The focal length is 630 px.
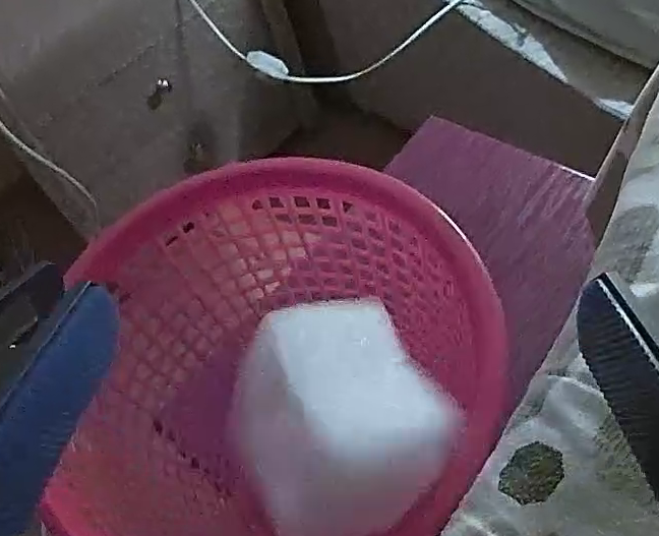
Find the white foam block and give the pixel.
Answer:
(343, 420)

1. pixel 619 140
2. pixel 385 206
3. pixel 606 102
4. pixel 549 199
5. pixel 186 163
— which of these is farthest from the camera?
pixel 186 163

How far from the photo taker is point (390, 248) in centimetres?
28.9

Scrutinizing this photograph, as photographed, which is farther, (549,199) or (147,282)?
(549,199)

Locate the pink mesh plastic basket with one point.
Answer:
[148, 234]

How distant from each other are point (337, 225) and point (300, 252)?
0.106ft

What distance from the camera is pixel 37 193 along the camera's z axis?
1112mm

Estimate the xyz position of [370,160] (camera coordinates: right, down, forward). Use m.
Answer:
(0.067, -0.175, 1.011)

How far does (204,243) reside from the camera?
0.320 metres

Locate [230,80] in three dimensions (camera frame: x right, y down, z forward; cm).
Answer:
(-14.9, -27.4, 89.3)

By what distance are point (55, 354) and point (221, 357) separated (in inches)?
10.88

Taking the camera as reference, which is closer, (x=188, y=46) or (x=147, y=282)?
(x=147, y=282)

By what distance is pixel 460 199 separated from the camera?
0.479 metres

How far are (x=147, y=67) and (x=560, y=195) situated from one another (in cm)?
58.1

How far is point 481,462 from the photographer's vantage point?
0.646ft

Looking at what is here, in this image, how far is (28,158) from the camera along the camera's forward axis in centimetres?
75.0

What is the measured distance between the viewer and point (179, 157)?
917 mm

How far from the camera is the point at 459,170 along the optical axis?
1.619 ft

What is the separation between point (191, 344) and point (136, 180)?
593 mm
